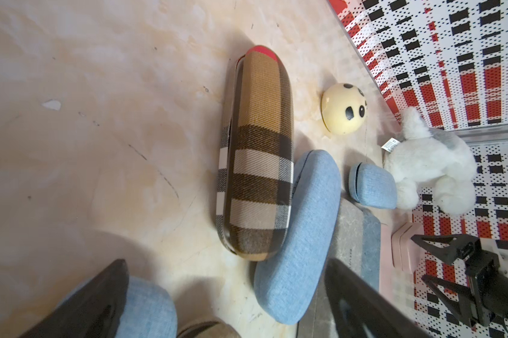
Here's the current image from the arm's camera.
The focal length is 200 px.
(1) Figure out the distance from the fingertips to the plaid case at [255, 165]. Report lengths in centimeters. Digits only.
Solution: 6.6
